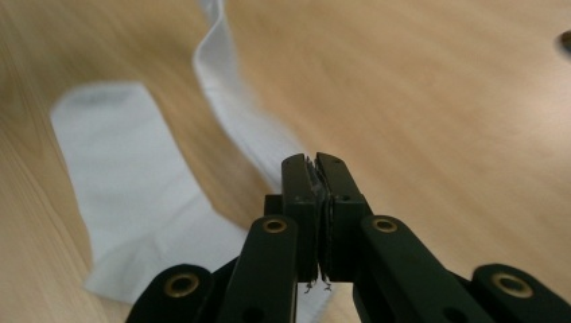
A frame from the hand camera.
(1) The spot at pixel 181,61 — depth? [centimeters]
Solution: Maybe 26.5 centimetres.
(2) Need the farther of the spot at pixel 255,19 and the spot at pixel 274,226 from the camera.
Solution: It would be the spot at pixel 255,19.
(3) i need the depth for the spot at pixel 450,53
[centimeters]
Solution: Roughly 25.4 centimetres from the viewpoint.
